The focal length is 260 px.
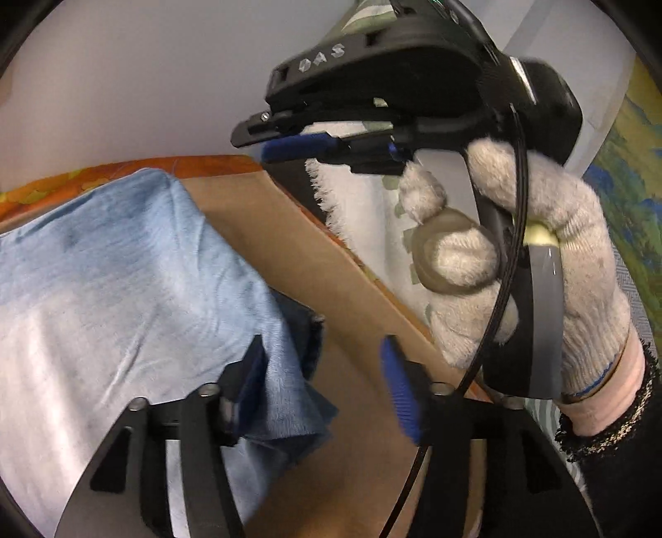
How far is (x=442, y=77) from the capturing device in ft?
0.202

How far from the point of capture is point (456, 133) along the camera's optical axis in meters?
0.082

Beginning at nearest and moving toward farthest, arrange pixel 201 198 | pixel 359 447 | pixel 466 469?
pixel 466 469 → pixel 359 447 → pixel 201 198

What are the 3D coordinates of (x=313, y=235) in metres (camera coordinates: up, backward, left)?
(0.052, -0.337, 0.018)

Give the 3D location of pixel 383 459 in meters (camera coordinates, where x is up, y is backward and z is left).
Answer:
(-0.151, -0.163, -0.046)

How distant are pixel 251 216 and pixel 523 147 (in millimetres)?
293

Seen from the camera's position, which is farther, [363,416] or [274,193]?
[274,193]

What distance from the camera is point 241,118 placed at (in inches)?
13.40

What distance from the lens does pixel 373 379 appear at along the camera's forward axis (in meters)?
0.219

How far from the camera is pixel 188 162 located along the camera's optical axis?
12.87 inches

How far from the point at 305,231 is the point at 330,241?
3.8cm

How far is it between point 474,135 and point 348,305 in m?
0.219

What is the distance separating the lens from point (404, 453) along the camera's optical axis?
0.570 ft

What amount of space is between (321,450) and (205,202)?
29.0cm

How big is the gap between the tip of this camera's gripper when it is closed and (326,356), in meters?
0.092

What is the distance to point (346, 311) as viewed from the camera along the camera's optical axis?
0.266 metres

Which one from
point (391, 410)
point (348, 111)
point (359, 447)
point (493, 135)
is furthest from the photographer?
point (391, 410)

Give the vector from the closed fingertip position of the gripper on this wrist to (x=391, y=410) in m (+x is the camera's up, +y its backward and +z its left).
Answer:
(-0.088, -0.072, -0.059)

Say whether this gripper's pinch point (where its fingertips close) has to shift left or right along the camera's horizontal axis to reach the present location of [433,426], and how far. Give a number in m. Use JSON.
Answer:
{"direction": "right", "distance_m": 0.031}

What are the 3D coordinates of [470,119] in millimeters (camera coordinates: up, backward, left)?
(61, -74, -56)

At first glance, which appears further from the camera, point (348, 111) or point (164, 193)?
point (164, 193)

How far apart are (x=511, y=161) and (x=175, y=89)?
368 mm

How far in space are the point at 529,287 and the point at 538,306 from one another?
0.034 feet

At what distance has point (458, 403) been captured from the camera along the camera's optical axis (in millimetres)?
65

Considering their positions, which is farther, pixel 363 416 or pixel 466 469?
pixel 363 416

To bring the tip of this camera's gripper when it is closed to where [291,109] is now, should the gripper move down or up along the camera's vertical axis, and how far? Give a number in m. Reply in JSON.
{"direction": "up", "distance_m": 0.110}

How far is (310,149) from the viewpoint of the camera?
0.138 metres
